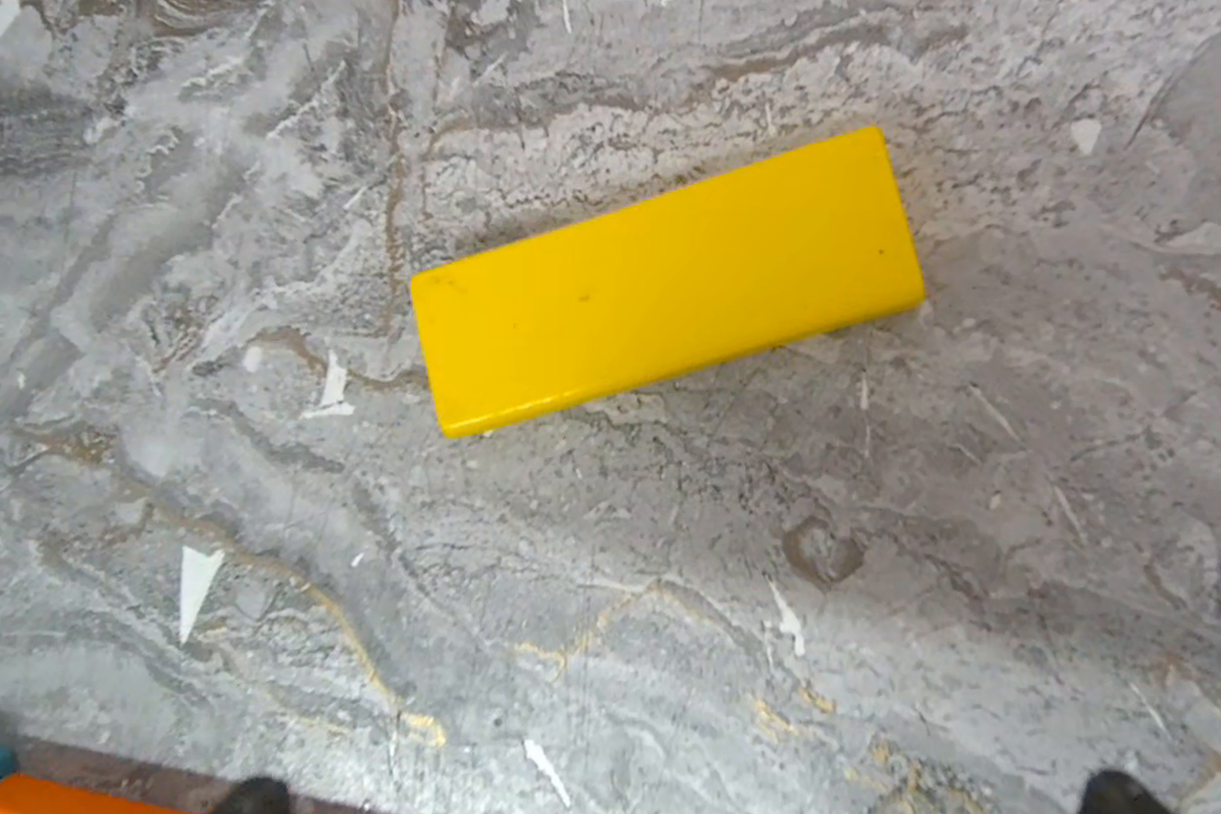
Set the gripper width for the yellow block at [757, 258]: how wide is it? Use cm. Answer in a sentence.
To fit around the yellow block at [757, 258], the fingers should spread 3.0 cm.
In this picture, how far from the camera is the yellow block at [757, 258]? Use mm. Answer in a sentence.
The range from the camera to the yellow block at [757, 258] is 159 mm.
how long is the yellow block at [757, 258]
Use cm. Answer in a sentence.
A ruler laid along the yellow block at [757, 258] would read about 9.1 cm.
